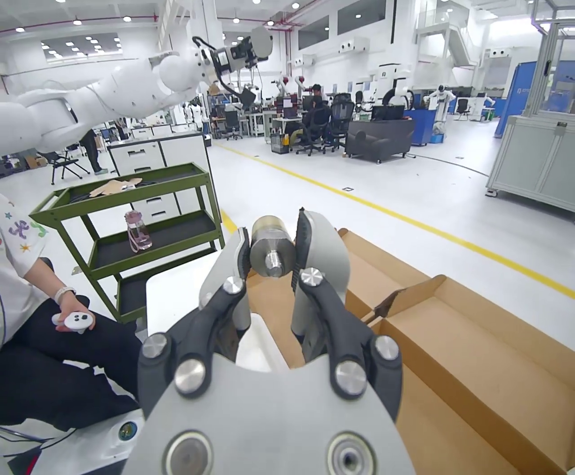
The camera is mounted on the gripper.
Q1. Please identify which of point x=186, y=304 and point x=149, y=203 is nearest the camera.
A1. Between point x=186, y=304 and point x=149, y=203, the lens is nearest to point x=186, y=304.

Q2. is the camera less than 1 metre away from point x=168, y=197
Reply YES or NO.
A2. NO

Q3. Point x=128, y=33 closer than 4 metres to the lens? Reply YES or NO.
A3. NO

